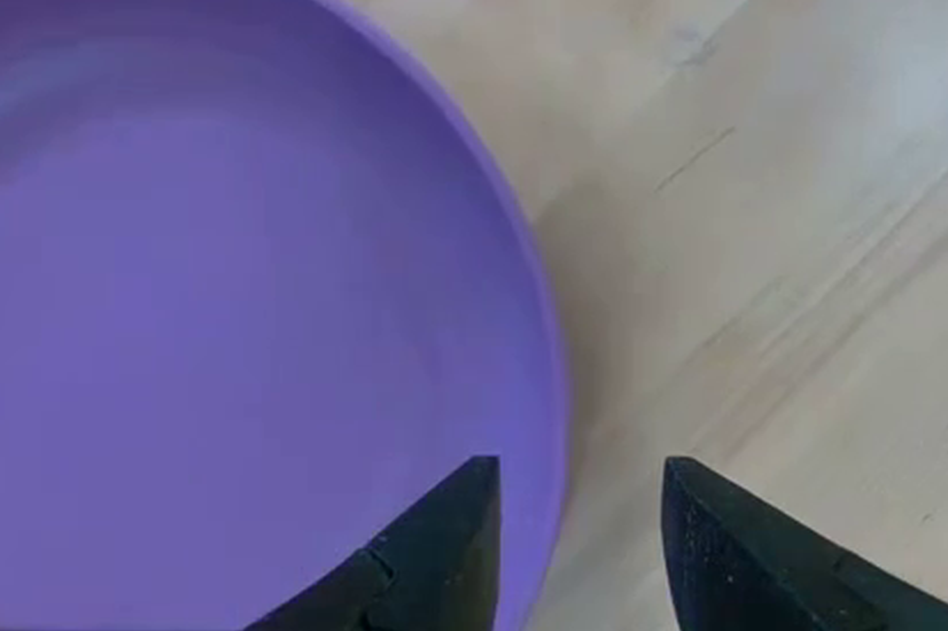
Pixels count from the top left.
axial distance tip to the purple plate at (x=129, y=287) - 7.5 cm
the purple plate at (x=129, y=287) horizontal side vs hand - left
